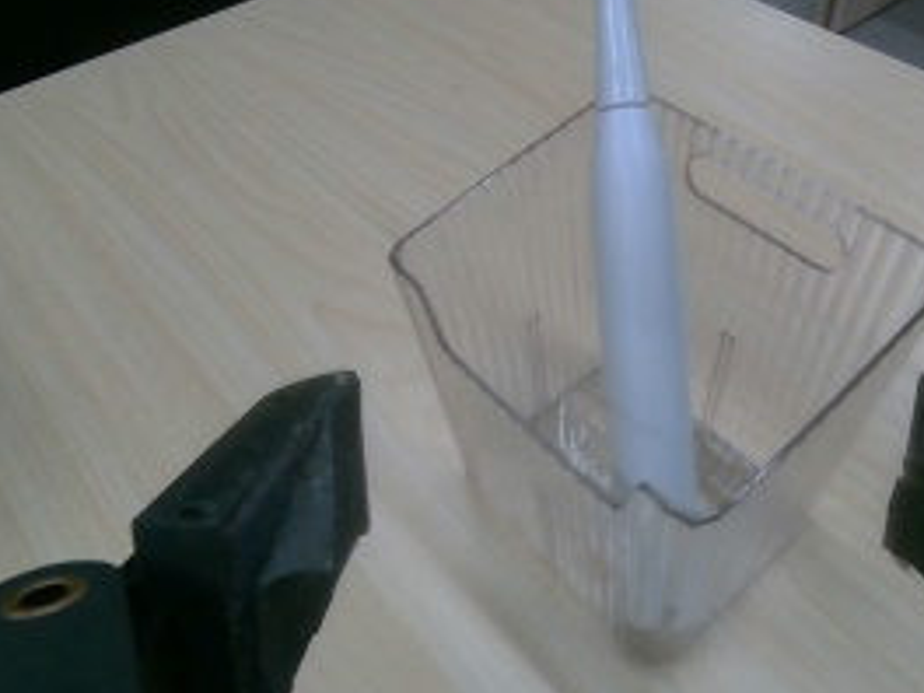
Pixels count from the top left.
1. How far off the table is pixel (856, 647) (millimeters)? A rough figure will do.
Measured up from the table, pixel (856, 647) is at 0 millimeters.
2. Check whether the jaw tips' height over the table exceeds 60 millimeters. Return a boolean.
True
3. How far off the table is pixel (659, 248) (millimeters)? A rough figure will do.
Measured up from the table, pixel (659, 248) is at 96 millimeters.
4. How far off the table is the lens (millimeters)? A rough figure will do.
The camera is 239 millimeters above the table.
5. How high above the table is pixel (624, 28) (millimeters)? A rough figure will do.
Measured up from the table, pixel (624, 28) is at 134 millimeters.
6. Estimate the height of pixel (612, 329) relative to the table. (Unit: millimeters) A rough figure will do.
Relative to the table, the height of pixel (612, 329) is 80 millimeters.
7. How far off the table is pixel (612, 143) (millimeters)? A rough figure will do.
Measured up from the table, pixel (612, 143) is at 115 millimeters.
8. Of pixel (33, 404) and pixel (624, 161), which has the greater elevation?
Of pixel (33, 404) and pixel (624, 161), pixel (624, 161) is higher.
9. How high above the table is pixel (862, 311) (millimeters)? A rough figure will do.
Pixel (862, 311) is 92 millimeters above the table.
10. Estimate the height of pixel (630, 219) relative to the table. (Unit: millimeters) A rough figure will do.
Pixel (630, 219) is 102 millimeters above the table.
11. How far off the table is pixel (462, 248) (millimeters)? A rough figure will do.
Measured up from the table, pixel (462, 248) is at 94 millimeters.
